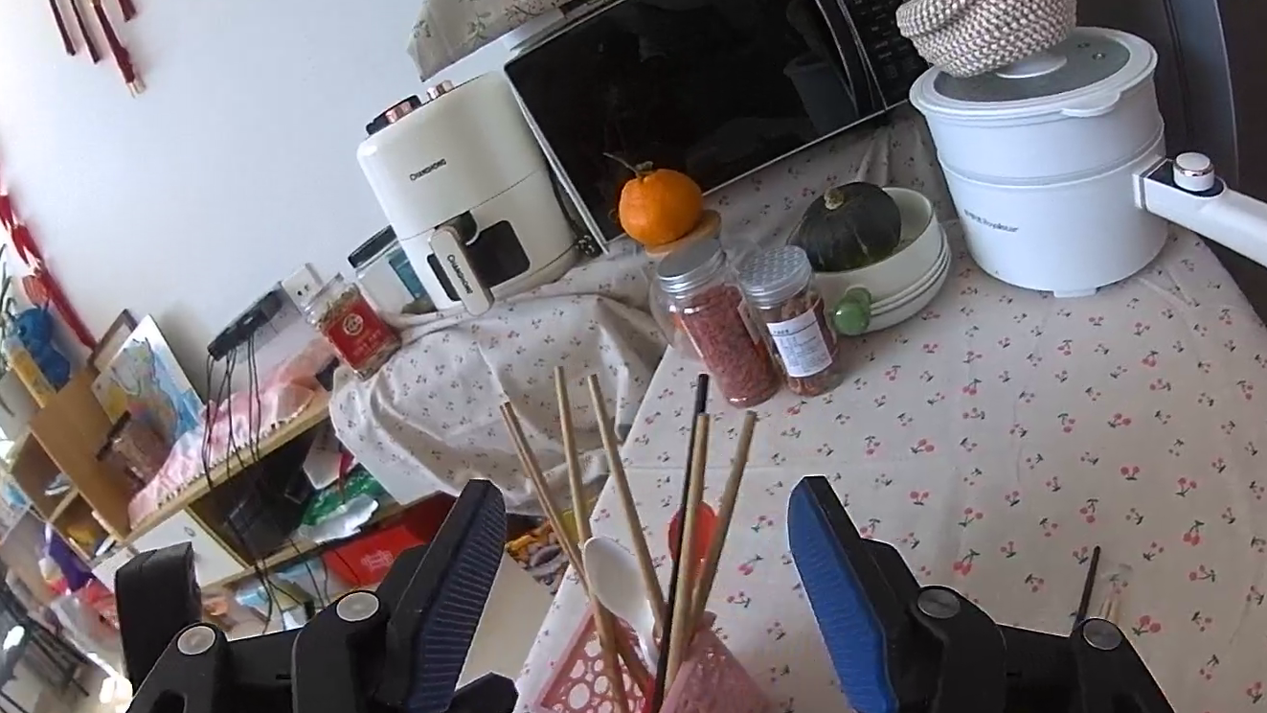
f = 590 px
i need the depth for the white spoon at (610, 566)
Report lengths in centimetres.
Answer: 26.7
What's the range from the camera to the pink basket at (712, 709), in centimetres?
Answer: 24.8
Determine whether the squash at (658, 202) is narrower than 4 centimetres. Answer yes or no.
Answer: No.
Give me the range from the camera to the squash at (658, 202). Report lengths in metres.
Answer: 0.539
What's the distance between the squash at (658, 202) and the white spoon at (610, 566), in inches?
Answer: 14.2
